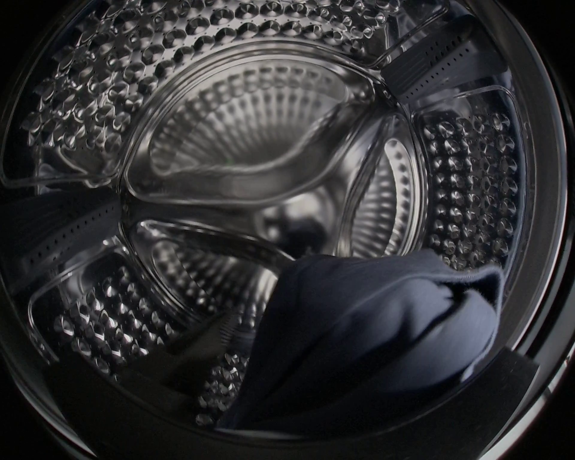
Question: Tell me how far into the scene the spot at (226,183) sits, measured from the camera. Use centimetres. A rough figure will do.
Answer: 17

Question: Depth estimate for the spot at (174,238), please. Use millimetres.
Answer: 174

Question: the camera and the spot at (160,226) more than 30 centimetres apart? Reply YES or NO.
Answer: NO.

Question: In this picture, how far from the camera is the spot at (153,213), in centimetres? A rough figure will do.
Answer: 16

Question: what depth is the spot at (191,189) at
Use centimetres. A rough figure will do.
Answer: 16

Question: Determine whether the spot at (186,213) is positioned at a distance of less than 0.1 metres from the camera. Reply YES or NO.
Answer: NO.

